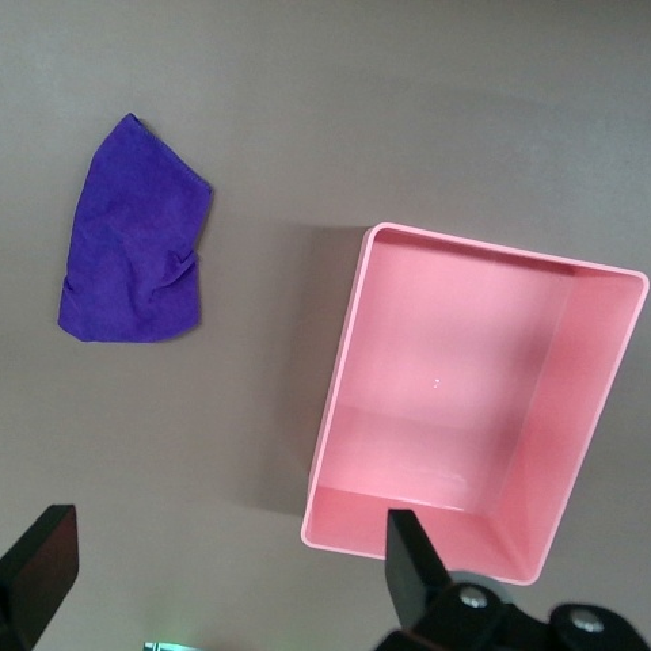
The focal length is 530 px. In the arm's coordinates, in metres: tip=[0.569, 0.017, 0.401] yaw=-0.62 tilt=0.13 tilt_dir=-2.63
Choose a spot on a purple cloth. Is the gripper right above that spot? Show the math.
Purple cloth: pixel (130, 284)
Where the gripper would land: (278, 296)
Error right in the image ≈ -0.154 m
Error up in the image ≈ 0.016 m
Image right, in the arm's axes = (cos(yaw), sin(yaw)) = (cos(-0.62), sin(-0.62)) = (0.814, -0.581)
Image up, in the arm's axes = (-sin(yaw), cos(yaw)) = (0.581, 0.814)
Move = error right × image right + error up × image up = -0.154 × (0.814, -0.581) + 0.016 × (0.581, 0.814) = (-0.116, 0.102) m
Target = tip + move = (0.569, 0.017) + (-0.116, 0.102) = (0.453, 0.119) m
Length of the move = √((-0.116)² + 0.102²) = 0.154 m
Lined up (within 0.02 m)? 0.154 ≥ 0.02, so no
